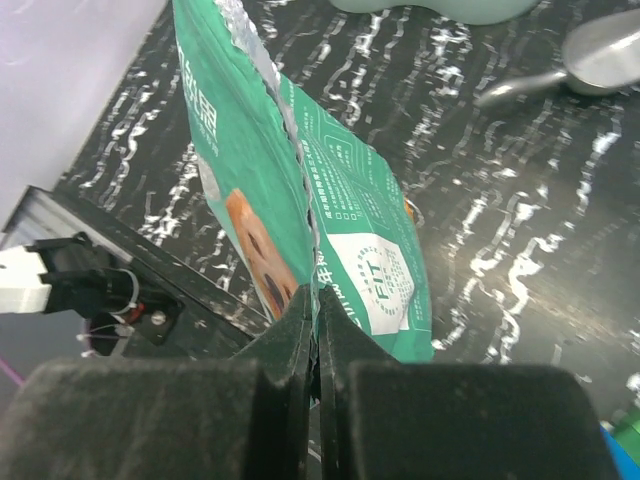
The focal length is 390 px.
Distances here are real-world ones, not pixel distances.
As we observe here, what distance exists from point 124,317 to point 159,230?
0.441 feet

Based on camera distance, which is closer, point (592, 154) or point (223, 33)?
point (223, 33)

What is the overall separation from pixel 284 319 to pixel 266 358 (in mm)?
25

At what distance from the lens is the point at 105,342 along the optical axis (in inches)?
22.60

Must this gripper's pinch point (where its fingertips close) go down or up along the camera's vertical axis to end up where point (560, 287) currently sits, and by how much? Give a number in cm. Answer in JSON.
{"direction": "down", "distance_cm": 2.5}

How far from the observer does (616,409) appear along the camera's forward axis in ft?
1.205

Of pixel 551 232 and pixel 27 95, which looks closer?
pixel 551 232

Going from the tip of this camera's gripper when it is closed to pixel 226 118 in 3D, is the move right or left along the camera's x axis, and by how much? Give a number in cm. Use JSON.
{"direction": "left", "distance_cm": 3.9}

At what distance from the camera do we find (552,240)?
16.34 inches

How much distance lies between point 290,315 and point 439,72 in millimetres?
481

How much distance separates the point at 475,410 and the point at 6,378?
0.817m

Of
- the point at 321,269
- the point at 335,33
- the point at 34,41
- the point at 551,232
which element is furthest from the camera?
the point at 34,41

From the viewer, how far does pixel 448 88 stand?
0.488 m

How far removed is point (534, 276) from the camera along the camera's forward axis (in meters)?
0.413

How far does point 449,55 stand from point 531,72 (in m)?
0.100

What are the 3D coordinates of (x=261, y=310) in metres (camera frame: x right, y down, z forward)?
(-0.076, 0.086, 0.507)

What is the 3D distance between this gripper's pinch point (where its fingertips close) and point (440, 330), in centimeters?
32.3

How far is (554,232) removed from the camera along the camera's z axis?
41.6cm

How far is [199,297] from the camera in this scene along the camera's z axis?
1.792ft

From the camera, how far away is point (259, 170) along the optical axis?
0.160 meters

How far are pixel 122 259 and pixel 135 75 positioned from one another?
1.075 feet

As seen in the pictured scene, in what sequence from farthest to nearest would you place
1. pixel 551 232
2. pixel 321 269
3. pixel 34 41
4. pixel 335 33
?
pixel 34 41 > pixel 335 33 > pixel 551 232 > pixel 321 269

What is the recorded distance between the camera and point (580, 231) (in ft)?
1.339

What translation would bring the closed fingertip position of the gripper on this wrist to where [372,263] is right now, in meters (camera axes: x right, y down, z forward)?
(0.022, -0.012, 0.008)

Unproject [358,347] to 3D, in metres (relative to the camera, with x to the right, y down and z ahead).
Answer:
(0.008, 0.023, 0.088)

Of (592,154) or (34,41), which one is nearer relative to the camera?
(592,154)

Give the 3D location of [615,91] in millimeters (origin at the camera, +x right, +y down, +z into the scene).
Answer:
(310, -160, 408)
